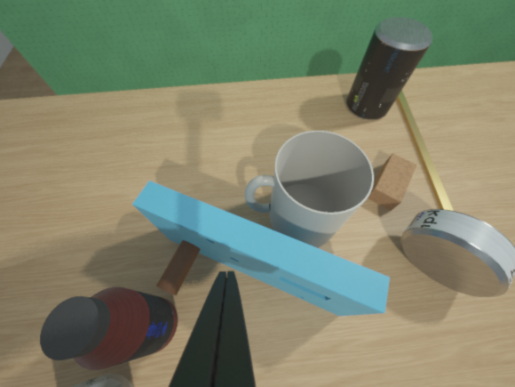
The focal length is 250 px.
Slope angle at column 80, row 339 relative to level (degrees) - 0 degrees
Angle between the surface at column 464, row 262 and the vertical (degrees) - 0 degrees
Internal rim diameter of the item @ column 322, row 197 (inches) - 3.2 inches
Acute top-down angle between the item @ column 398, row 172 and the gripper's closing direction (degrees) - 54 degrees
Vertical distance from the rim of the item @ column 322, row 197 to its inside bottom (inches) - 4.0 inches
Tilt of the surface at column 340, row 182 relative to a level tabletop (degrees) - 90 degrees
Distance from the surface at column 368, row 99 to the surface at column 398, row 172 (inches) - 4.5 inches
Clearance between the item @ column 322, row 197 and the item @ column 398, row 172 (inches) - 1.8 inches
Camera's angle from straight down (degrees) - 26 degrees
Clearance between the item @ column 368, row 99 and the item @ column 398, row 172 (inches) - 3.0 inches
